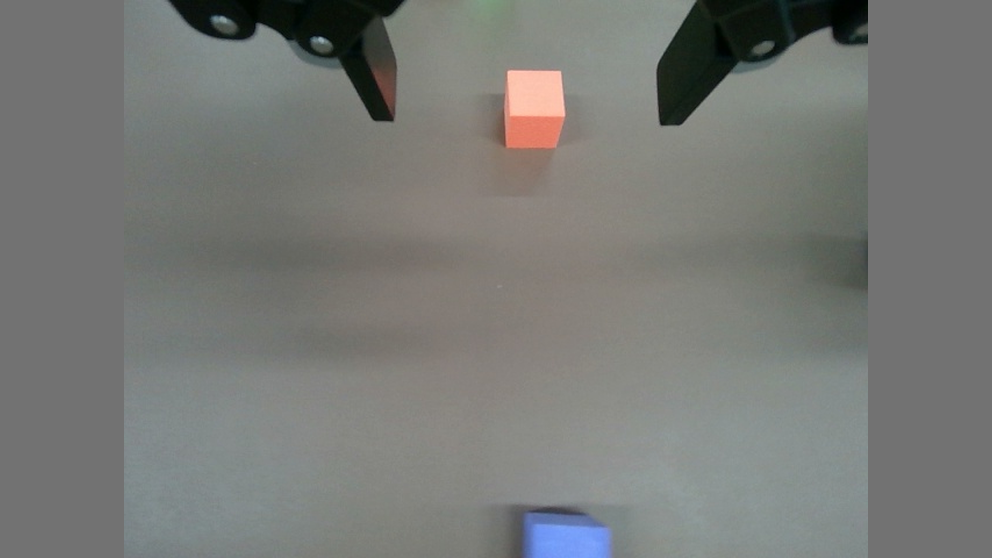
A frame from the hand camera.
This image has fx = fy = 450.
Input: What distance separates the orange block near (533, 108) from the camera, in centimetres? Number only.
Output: 49.0
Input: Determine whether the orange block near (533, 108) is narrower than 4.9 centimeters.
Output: No.
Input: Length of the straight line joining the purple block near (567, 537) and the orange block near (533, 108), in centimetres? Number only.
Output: 41.3
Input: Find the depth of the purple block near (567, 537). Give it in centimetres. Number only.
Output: 35.1
